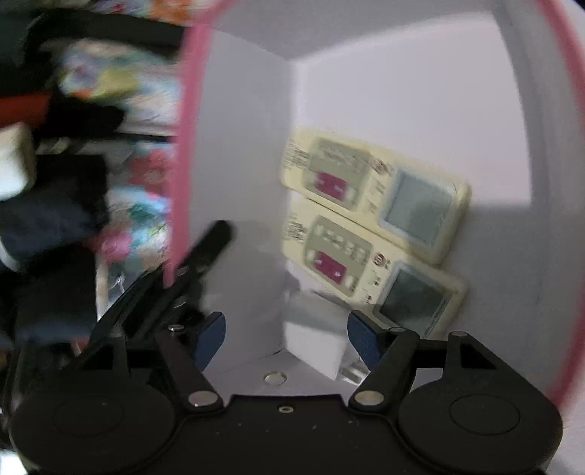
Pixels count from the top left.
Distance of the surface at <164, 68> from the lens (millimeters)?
598 millimeters
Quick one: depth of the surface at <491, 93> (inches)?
4.8 inches
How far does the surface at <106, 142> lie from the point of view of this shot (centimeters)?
56.1 centimeters
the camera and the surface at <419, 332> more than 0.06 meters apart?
yes
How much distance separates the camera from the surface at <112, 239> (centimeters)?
63.8 centimeters
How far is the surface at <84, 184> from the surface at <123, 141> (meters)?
0.296 meters
